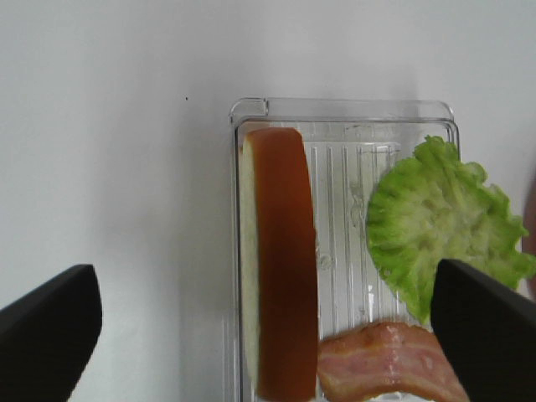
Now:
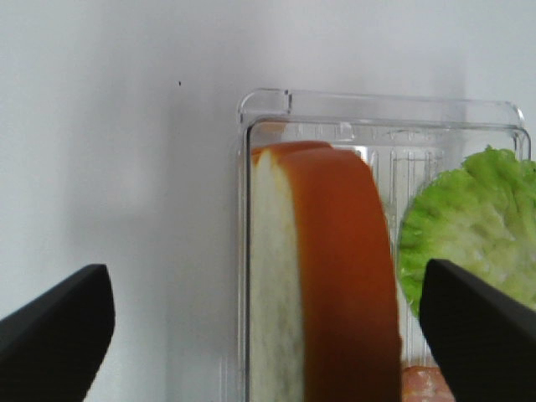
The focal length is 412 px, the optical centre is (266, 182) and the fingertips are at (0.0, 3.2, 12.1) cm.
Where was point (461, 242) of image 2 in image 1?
[416, 216]
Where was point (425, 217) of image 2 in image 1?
[386, 197]
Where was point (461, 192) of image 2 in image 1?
[414, 175]
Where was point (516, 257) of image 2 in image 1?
[453, 222]
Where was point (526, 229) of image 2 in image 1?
[456, 197]
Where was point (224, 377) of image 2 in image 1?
[226, 330]
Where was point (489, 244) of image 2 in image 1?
[435, 214]
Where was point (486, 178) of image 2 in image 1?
[428, 162]
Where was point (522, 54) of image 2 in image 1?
[459, 63]
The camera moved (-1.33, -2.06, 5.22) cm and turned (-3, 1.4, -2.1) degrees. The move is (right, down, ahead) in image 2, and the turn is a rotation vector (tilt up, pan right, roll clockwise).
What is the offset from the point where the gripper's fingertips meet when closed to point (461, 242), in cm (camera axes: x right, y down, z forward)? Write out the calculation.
In image 1: (416, 216)
Lens distortion: small
With the camera's turn undone = (416, 216) rotated by (3, -1.4, 2.1) degrees = (403, 199)
Shift in x = 403 - 461 = -58 px
Pixels from centre = 403 - 266 = 137 px
Depth = (focal length × move right - pixels from centre × move ahead) / shift = (412 × (-1.33) - 137 × 5.22) / (-58) = (-547.96 - 715.14) / (-58) = -1263.1 / (-58) = 21.8 cm
Right of the camera = (x - centre x) × depth / focal length = (461 - 266) × 21.8 / 412 = 10.3 cm
Down from the camera = (y - centre y) × depth / focal length = (242 - 182) × 21.8 / 412 = 3.2 cm
Offset = (right, down, depth) - fingertips = (10.3, 3.2, 21.8) - (0.0, 3.2, 12.1) = (10.3, 0.0, 9.7) cm
Is that point where the fingertips would close? no
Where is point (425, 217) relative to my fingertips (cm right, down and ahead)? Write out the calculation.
In image 1: (386, 197)
Lens distortion: small
With the camera's turn undone = (386, 197) rotated by (3, -1.4, 2.1) degrees = (375, 180)
Shift in x = 375 - 425 = -50 px
Pixels from centre = 375 - 266 = 109 px
Depth = (focal length × move right - pixels from centre × move ahead) / shift = (412 × (-1.33) - 109 × 5.22) / (-50) = (-547.96 - 568.98) / (-50) = -1116.94 / (-50) = 22.3 cm
Right of the camera = (x - centre x) × depth / focal length = (425 - 266) × 22.3 / 412 = 8.6 cm
Down from the camera = (y - centre y) × depth / focal length = (217 - 182) × 22.3 / 412 = 1.9 cm
Offset = (right, down, depth) - fingertips = (8.6, 1.9, 22.3) - (0.0, 3.2, 12.1) = (8.6, -1.3, 10.2) cm
Is that point where the fingertips would close? no
